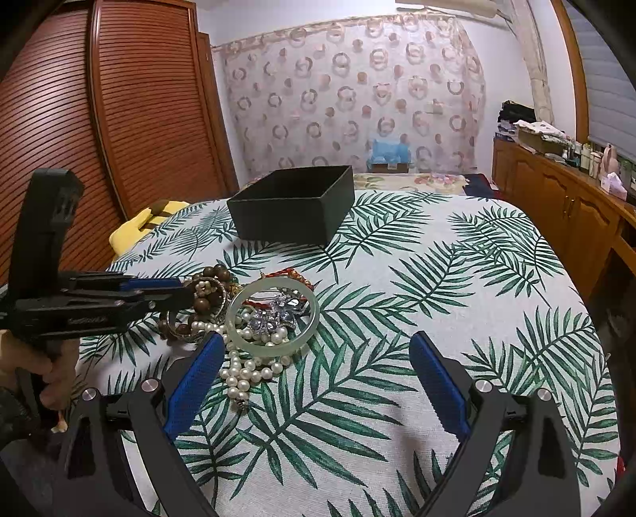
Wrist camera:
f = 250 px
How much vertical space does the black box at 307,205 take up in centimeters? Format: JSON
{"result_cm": 5.6}
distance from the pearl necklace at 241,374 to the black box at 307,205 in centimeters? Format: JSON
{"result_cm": 17.1}
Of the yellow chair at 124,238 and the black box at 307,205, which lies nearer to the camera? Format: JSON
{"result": "black box"}
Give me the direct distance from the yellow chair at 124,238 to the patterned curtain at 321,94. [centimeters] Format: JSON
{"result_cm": 192.0}
